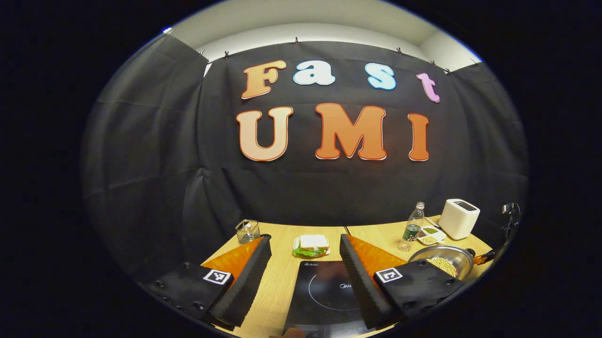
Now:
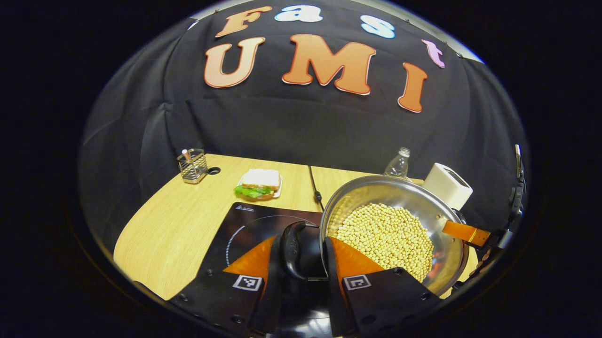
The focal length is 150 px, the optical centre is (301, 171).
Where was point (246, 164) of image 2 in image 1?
[291, 230]
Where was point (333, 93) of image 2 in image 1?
[357, 162]
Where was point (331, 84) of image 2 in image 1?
[355, 155]
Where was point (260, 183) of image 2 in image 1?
[315, 245]
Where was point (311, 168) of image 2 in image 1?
[347, 228]
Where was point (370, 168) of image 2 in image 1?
[394, 219]
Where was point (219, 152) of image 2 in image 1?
[260, 219]
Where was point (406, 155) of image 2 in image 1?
[422, 207]
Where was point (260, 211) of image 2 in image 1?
[324, 267]
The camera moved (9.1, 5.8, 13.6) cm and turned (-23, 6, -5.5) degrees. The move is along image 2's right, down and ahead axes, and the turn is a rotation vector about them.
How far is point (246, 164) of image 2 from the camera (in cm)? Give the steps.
Match in image 1: (291, 230)
Lens distortion: too large to triangulate
Depth by eye: about 59.4 cm
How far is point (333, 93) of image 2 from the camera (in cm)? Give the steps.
Match in image 1: (357, 162)
Lens distortion: too large to triangulate
Depth by eye: about 52.0 cm
